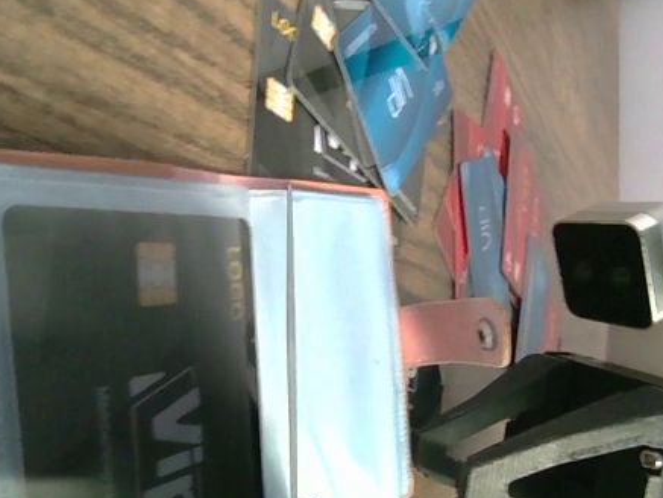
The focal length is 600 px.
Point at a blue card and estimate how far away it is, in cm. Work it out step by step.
Location: (401, 97)
Edge pixels: (372, 8), (423, 151)
Size in the image = sqrt((423 - 372)^2 + (151 - 8)^2) = 152 px
Physical size ≈ 5.4 cm
Depth = focal length * physical size / size in the image = 600 * 5.4 / 152 = 21.3 cm
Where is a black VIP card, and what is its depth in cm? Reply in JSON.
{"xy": [131, 302], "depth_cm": 10.1}
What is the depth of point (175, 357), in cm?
10.8
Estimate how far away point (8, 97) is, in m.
0.096
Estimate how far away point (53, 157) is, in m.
0.102
